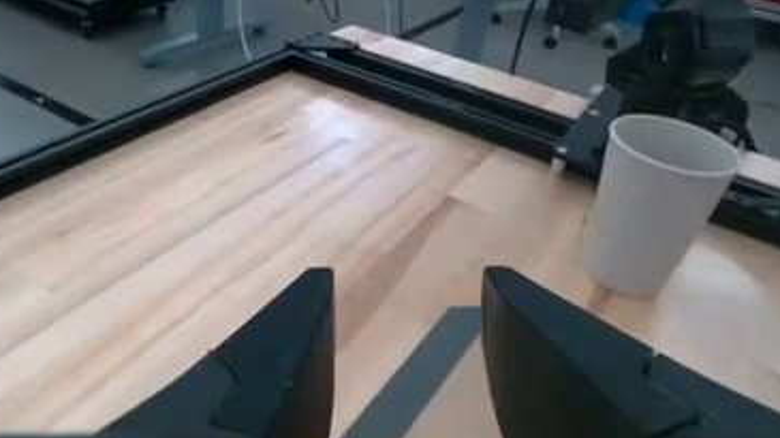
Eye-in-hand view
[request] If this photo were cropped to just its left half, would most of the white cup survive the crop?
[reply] No.
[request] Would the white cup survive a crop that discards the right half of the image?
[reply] No.
